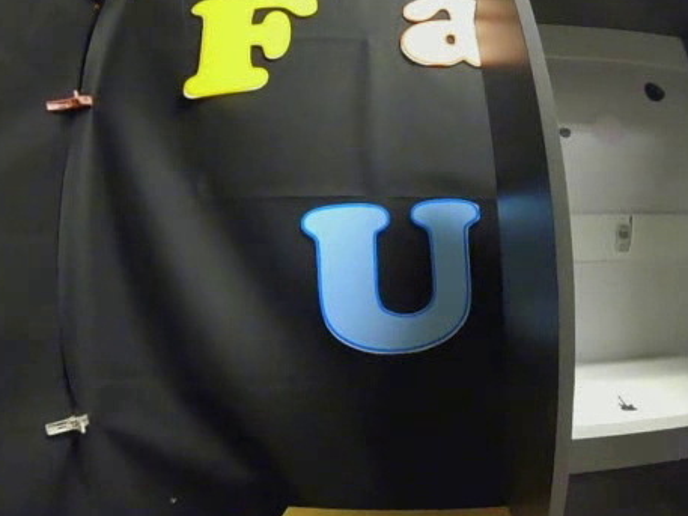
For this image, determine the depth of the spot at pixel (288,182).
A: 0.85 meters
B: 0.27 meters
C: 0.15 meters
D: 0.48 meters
A
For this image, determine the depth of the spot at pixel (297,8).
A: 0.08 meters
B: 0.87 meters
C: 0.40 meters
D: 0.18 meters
B
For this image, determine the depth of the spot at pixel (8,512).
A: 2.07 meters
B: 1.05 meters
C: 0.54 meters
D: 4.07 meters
C
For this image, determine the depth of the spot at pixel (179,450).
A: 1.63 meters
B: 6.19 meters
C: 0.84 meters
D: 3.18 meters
C
